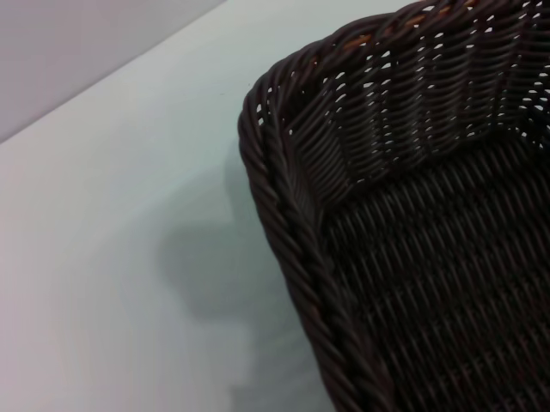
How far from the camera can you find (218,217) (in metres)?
0.379

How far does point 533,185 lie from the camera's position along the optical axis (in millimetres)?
368

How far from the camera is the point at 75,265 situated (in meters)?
0.375

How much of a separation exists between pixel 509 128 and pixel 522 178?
0.128 ft

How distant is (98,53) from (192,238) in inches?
6.39

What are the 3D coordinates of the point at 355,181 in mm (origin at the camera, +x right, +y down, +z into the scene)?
(61, -19, 372)

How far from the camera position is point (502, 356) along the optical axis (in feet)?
1.085

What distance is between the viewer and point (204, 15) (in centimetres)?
44.7

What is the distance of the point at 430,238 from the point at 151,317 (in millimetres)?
199

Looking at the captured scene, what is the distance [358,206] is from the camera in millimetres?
378

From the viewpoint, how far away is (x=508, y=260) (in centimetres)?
35.1

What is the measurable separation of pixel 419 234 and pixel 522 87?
0.119 metres

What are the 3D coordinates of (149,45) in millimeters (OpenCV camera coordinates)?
(-99, -134, 432)

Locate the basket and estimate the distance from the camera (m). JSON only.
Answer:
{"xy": [404, 223], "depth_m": 0.369}

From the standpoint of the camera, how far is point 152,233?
1.244ft
